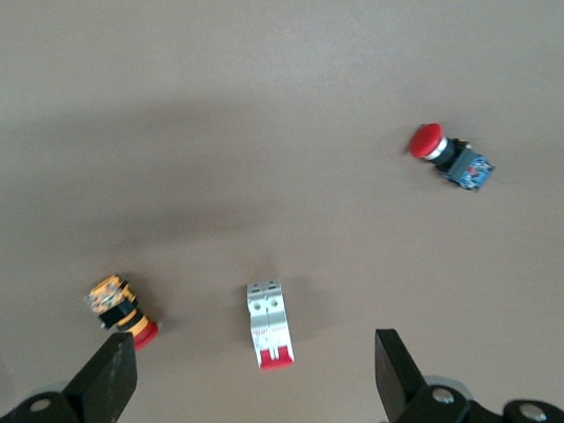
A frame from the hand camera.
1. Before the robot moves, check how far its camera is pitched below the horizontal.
Approximately 72°
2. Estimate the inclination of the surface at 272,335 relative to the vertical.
Approximately 81°
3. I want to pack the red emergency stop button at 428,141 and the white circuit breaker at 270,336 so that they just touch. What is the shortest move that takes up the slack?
Approximately 186 millimetres
